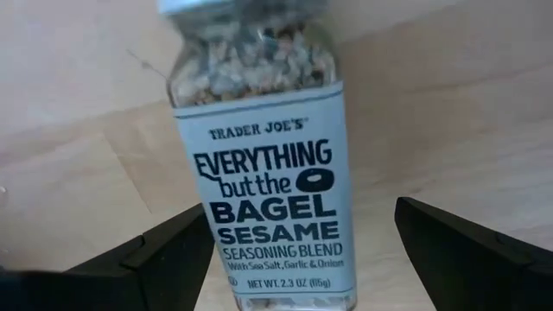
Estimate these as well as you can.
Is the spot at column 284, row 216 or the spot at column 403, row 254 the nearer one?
spot at column 284, row 216
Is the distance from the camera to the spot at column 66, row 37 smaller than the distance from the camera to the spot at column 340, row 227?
no
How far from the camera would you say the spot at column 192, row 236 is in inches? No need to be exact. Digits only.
3
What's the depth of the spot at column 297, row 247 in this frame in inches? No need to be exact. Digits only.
3
